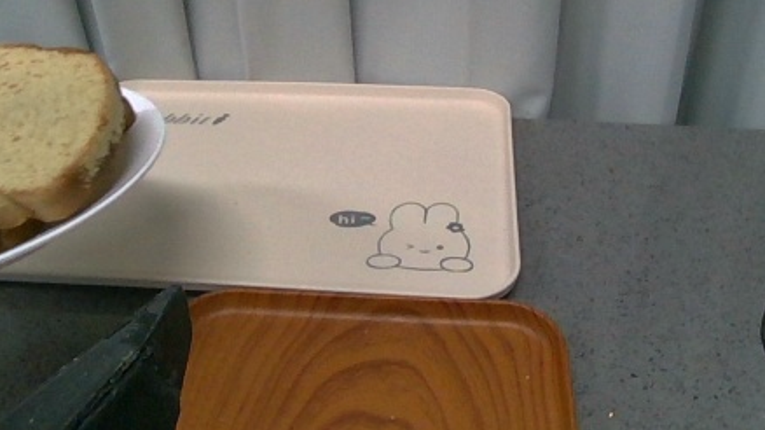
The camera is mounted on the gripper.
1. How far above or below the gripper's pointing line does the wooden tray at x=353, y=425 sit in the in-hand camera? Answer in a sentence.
Viewed through the wrist-mounted camera, the wooden tray at x=353, y=425 is displaced vertically from the gripper's boresight by 22.7 centimeters down.
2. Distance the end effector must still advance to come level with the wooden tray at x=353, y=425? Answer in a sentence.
The fingertips would come level with the wooden tray at x=353, y=425 after a forward move of 15.6 centimeters.
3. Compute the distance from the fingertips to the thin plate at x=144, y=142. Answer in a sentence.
Right now, the thin plate at x=144, y=142 is 30.2 centimeters from the gripper tips.
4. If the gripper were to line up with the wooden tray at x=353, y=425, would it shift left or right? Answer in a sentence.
With the gripper as reference, the wooden tray at x=353, y=425 sits to the left.
